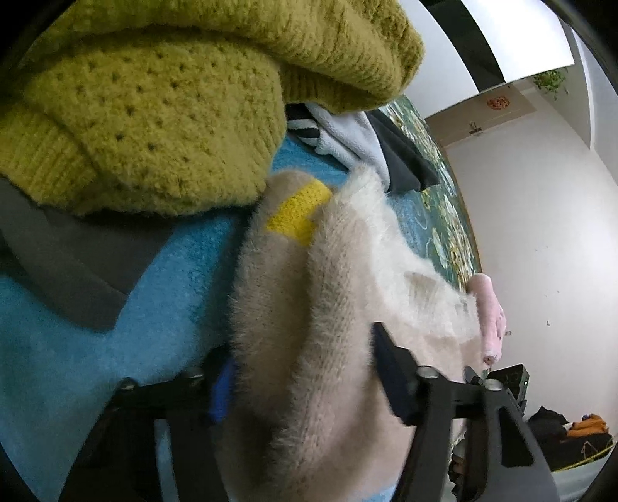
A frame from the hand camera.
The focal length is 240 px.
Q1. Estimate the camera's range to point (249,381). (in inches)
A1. 3.6

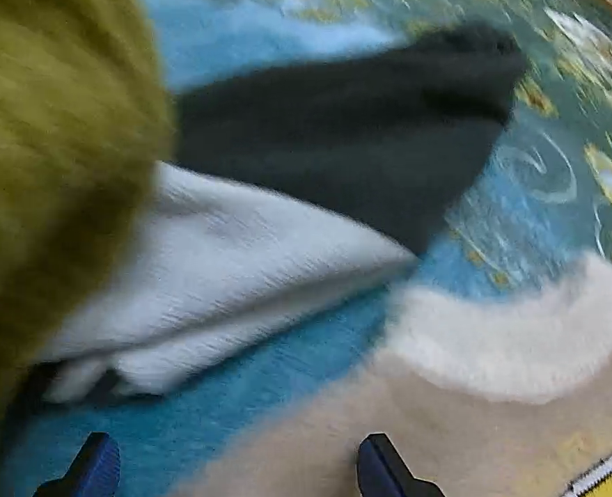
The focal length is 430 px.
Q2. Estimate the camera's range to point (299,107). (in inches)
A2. 5.7

